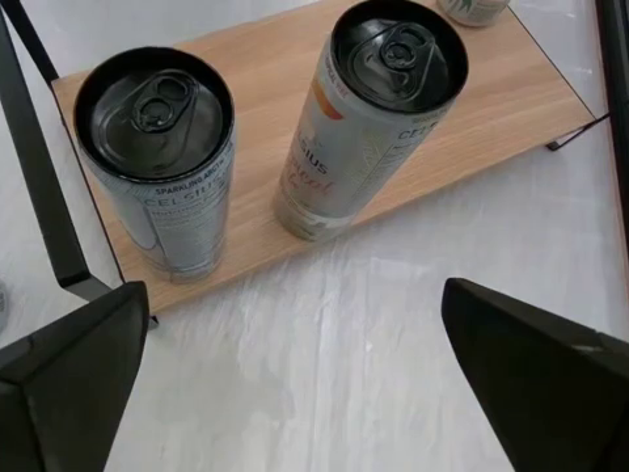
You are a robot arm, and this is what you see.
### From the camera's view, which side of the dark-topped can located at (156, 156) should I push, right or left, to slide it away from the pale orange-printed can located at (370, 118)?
Right

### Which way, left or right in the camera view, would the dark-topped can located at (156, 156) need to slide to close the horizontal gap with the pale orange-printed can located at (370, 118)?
Right

